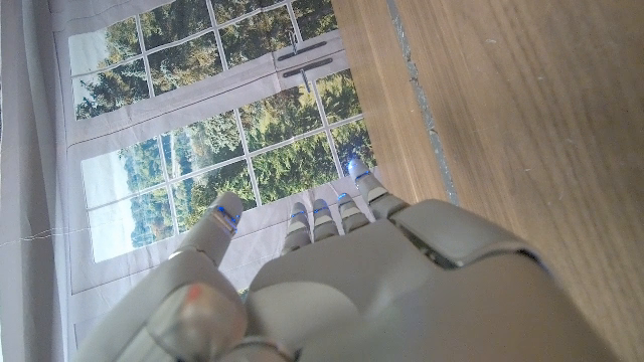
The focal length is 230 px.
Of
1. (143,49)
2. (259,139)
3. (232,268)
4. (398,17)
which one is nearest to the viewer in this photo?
(398,17)

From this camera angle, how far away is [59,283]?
1.659 feet

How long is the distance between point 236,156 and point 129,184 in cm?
26.5

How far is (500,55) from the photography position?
0.146 meters

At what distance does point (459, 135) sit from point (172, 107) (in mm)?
620

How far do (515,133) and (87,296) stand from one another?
773mm

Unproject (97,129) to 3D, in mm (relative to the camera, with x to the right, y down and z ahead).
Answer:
(-549, -131, 563)

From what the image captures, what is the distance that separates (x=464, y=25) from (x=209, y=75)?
0.569m

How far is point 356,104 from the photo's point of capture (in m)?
0.534

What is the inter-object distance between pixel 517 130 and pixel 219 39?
2.146 ft

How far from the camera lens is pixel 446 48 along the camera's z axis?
0.641ft

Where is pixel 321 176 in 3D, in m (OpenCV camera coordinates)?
(0.010, -0.021, 0.517)

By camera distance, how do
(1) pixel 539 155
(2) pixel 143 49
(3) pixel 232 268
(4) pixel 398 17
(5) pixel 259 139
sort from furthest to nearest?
(2) pixel 143 49, (5) pixel 259 139, (3) pixel 232 268, (4) pixel 398 17, (1) pixel 539 155

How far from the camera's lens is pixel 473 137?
0.189 m

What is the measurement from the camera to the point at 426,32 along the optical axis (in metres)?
0.218

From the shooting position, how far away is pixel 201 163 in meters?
0.535

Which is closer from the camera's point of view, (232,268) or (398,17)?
(398,17)

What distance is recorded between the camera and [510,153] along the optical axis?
6.20 inches

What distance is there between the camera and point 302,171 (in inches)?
20.49

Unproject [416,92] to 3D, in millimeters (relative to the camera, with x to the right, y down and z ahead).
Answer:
(115, -101, 263)

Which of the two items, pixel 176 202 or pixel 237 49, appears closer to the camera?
pixel 176 202

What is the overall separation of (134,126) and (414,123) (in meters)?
0.641
